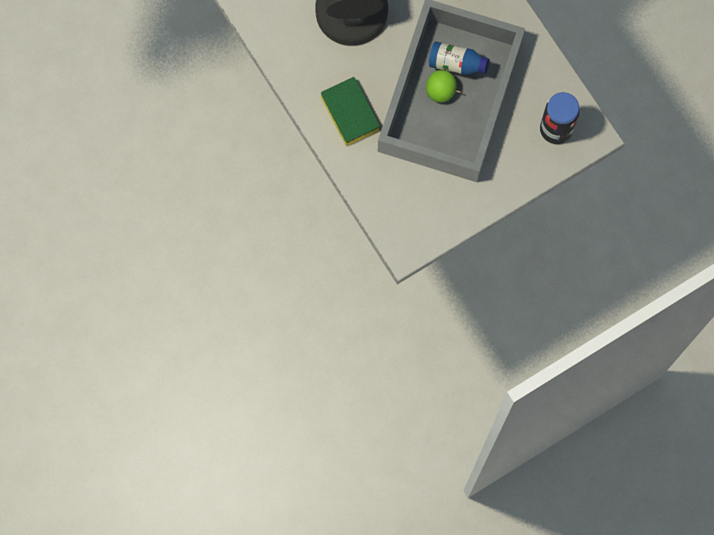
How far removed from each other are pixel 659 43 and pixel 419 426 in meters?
1.117

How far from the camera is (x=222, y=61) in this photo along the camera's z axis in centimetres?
468.6

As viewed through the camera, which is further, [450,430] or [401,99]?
[450,430]

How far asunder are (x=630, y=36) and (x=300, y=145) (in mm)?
851

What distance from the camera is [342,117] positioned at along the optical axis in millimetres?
3683

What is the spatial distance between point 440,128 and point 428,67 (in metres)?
0.126

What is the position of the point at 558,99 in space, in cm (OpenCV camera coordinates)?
(37.6, -31.4, 357.8)

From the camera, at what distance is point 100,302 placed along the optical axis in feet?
14.916

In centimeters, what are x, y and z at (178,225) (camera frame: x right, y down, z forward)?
(-42.6, -10.0, 459.0)

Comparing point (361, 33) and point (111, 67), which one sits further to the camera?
point (111, 67)

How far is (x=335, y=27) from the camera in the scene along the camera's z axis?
12.203ft

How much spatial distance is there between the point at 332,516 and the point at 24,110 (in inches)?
48.59

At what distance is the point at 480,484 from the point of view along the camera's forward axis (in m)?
4.297

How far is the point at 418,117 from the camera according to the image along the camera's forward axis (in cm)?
371.1

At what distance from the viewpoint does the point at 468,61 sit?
365.4cm

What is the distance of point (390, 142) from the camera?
11.889ft

